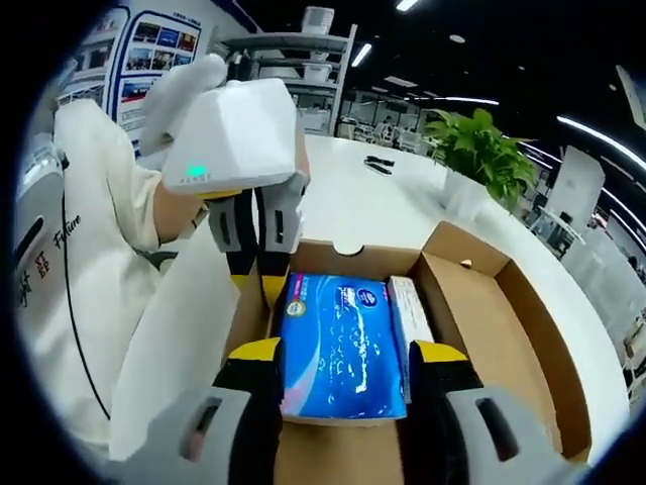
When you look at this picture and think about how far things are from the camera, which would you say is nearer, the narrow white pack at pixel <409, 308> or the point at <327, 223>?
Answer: The narrow white pack at pixel <409, 308>
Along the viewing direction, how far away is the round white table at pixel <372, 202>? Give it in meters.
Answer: Approx. 0.532 meters
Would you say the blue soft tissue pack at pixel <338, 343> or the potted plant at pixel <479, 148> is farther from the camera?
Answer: The potted plant
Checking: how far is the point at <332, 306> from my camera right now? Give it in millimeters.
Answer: Approx. 173 millimeters
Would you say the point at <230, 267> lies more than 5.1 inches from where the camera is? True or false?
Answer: True
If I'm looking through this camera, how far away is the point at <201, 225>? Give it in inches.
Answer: Approx. 12.9 inches
